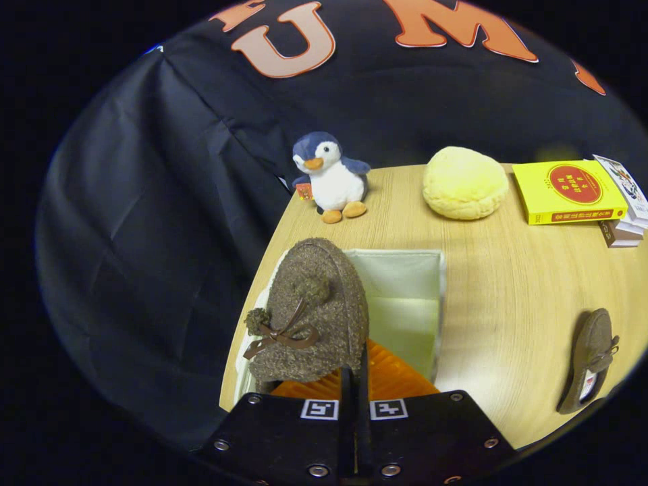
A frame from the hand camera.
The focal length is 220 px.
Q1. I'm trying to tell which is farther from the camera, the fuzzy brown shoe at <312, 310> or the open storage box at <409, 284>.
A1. the open storage box

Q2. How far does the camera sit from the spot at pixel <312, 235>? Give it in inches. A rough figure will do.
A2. 21 in

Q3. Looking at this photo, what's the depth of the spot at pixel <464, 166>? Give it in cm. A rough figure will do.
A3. 30 cm

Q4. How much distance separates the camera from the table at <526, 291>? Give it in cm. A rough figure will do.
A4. 23 cm

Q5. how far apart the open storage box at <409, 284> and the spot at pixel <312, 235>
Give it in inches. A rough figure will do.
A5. 12 in

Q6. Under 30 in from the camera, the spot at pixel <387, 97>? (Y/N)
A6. Y

